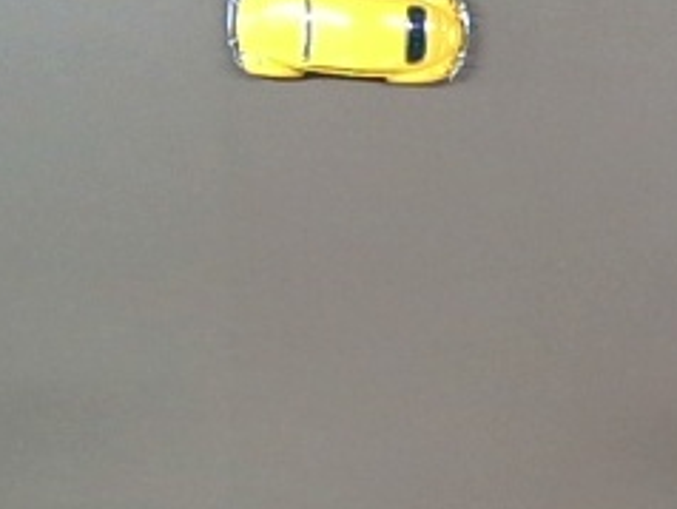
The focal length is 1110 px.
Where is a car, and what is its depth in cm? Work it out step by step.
Location: (351, 32)
Opposite edges: (225, 23), (469, 34)
Size in pixels = sqrt((469 - 225)^2 + (34 - 23)^2) = 244 px
True size ≈ 11.4 cm
Depth = focal length * true size / size in pixels = 1110 * 11.4 / 244 = 51.9 cm
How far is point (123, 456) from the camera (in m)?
0.575
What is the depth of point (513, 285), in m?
0.555
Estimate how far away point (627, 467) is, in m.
0.573
